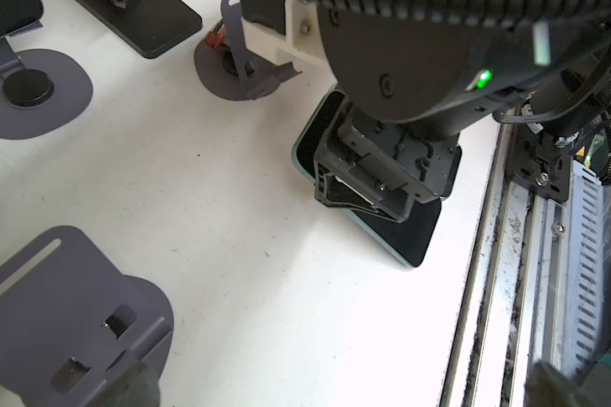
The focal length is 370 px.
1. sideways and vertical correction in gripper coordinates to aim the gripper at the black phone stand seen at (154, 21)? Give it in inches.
The alignment correction needed for the black phone stand seen at (154, 21) in the end effector's frame is 7.0 inches to the left and 1.9 inches up.
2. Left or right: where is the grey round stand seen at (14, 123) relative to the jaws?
It's left for the grey round stand seen at (14, 123).
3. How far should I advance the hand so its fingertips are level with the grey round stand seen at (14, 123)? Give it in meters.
The grey round stand seen at (14, 123) is 0.212 meters ahead.
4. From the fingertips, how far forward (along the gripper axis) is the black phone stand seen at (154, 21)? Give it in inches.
Estimated 12.7 inches.
